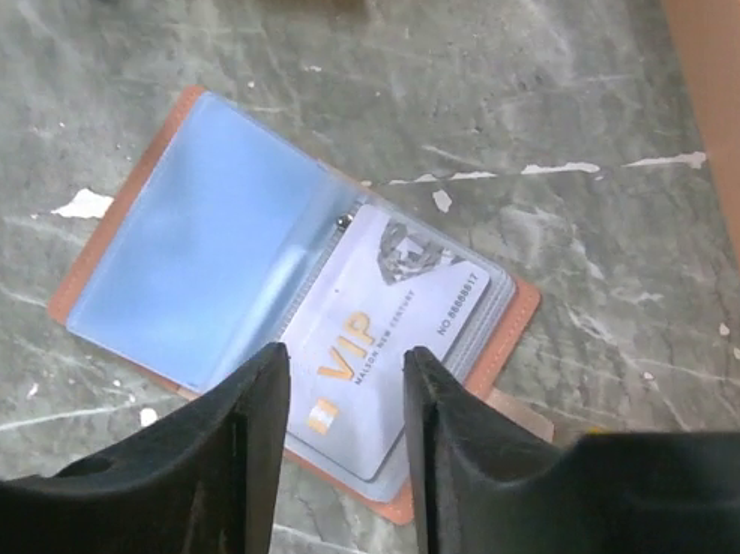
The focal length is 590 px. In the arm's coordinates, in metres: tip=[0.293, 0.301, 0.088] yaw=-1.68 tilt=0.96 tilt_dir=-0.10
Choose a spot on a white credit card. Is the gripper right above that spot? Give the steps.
White credit card: at (392, 292)
Going straight down, the gripper lands at: (360, 344)
Offset right in the picture ≈ 0.011 m
Offset up in the picture ≈ 0.019 m
Picture right, in the arm's axes = (cos(yaw), sin(yaw)) = (cos(-1.68), sin(-1.68)) = (-0.109, -0.994)
Picture up, in the arm's axes = (-sin(yaw), cos(yaw)) = (0.994, -0.109)
Move = offset right × picture right + offset up × picture up = 0.011 × (-0.109, -0.994) + 0.019 × (0.994, -0.109) = (0.018, -0.013) m
Goal = tip + move = (0.293, 0.301) + (0.018, -0.013) = (0.311, 0.288) m
Length of the move = √(0.018² + (-0.013)²) = 0.022 m
Lined up (within 0.02 m)? 0.022 ≥ 0.02, so no
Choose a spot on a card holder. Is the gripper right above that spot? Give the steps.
Card holder: at (215, 257)
Going straight down, the gripper lands at: (360, 344)
Offset right in the picture ≈ -0.052 m
Offset up in the picture ≈ 0.031 m
Picture right, in the arm's axes = (cos(yaw), sin(yaw)) = (cos(-1.68), sin(-1.68)) = (-0.109, -0.994)
Picture up, in the arm's axes = (-sin(yaw), cos(yaw)) = (0.994, -0.109)
Move = offset right × picture right + offset up × picture up = -0.052 × (-0.109, -0.994) + 0.031 × (0.994, -0.109) = (0.036, 0.048) m
Goal = tip + move = (0.293, 0.301) + (0.036, 0.048) = (0.329, 0.349) m
Length of the move = √(0.036² + 0.048²) = 0.060 m
Lined up (within 0.02 m)? 0.060 ≥ 0.02, so no
